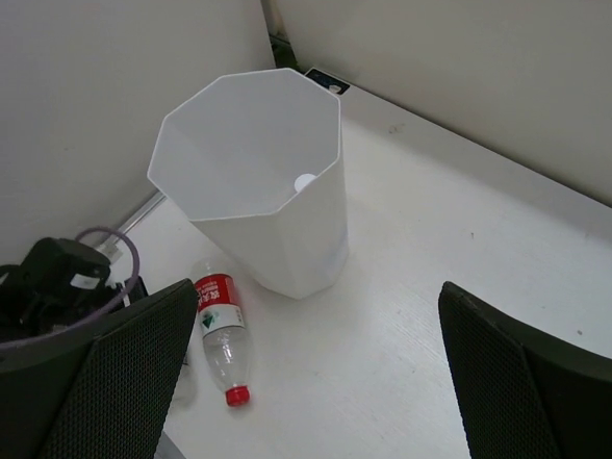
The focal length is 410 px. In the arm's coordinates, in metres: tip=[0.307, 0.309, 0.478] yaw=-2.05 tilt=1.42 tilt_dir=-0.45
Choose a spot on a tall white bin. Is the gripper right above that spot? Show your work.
Tall white bin: pixel (286, 247)
Where the gripper would land: (382, 428)
Gap right in the image ≈ -0.088 m
Gap up in the image ≈ 0.166 m
Image right, in the arm's axes = (cos(yaw), sin(yaw)) = (cos(-2.05), sin(-2.05)) = (-0.461, -0.887)
Image up, in the arm's axes = (-sin(yaw), cos(yaw)) = (0.887, -0.461)
Move = gap right × image right + gap up × image up = -0.088 × (-0.461, -0.887) + 0.166 × (0.887, -0.461) = (0.188, 0.002) m
Target = tip + move = (0.307, 0.309) + (0.188, 0.002) = (0.495, 0.311) m
Distance to move = √(0.188² + 0.002²) = 0.188 m
Lined up (within 0.02 m)? 0.188 ≥ 0.02, so no
